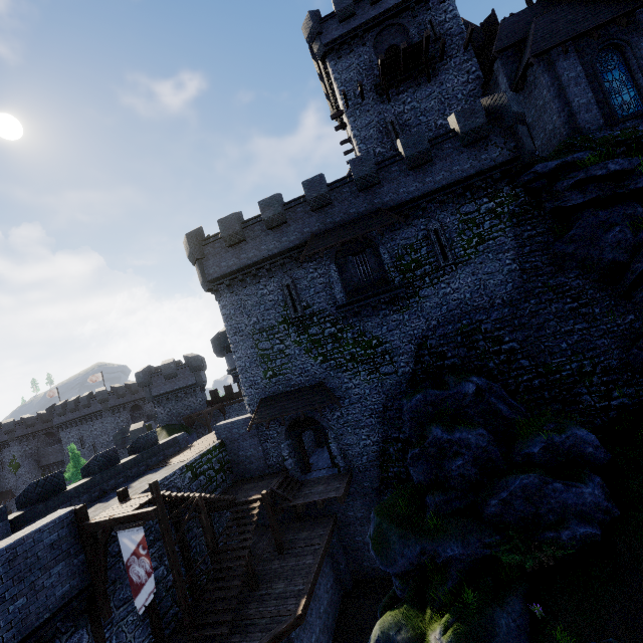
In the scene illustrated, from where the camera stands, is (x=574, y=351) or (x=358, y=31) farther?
(x=358, y=31)

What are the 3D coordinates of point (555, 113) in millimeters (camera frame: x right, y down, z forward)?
(12272, -10953, 16891)

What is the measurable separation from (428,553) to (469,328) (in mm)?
10757

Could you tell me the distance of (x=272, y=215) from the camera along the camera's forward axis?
19797 mm

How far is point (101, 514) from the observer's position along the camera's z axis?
12719 mm

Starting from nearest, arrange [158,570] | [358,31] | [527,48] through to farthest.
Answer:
[158,570]
[527,48]
[358,31]

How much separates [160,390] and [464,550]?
110 feet

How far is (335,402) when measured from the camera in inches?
742

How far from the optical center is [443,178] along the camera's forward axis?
1781cm

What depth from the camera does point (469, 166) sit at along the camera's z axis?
1748cm

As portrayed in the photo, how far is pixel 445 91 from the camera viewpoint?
76.8ft

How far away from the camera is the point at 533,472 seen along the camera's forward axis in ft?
41.2

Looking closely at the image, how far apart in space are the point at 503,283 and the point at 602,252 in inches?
167

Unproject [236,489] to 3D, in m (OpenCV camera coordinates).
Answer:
(-5.19, 10.28, 19.64)

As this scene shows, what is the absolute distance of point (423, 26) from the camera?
23797mm

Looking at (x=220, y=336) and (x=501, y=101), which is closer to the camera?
(x=501, y=101)

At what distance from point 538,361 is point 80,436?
195 feet

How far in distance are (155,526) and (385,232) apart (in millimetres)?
19131

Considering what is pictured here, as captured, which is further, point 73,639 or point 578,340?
point 578,340

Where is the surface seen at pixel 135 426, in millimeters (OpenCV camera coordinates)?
(-20452, 11522, 35281)

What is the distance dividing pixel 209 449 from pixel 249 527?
5.66 metres

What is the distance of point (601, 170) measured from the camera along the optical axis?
1484cm

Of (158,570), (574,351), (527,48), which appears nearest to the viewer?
(158,570)
